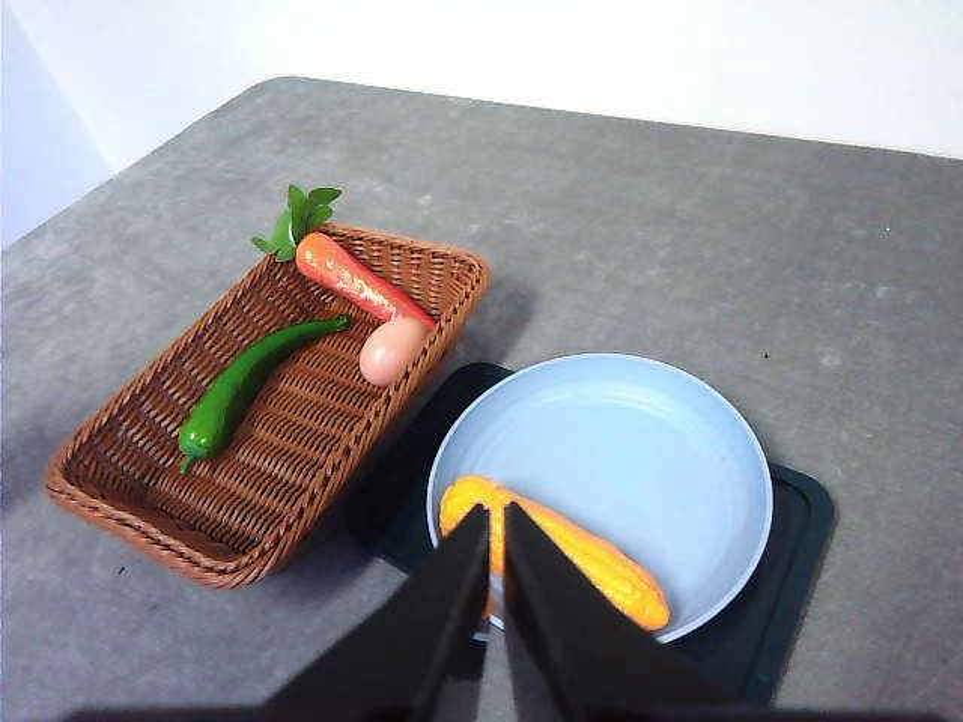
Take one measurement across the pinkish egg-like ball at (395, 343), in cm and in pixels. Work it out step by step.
True size ≈ 5.6 cm
Edges: (366, 380), (415, 319)
Size in pixels = √((415 − 366)² + (380 − 319)²) = 78 px
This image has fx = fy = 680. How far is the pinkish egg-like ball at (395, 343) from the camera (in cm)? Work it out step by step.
Depth = focal length × true size / size in pixels = 680 × 5.6 / 78 = 48.8 cm
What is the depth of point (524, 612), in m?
0.090
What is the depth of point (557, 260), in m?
0.599
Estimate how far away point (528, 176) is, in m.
0.699
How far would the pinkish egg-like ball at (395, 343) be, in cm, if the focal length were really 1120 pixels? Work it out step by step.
Depth = focal length × true size / size in pixels = 1120 × 5.6 / 78 = 80.4 cm
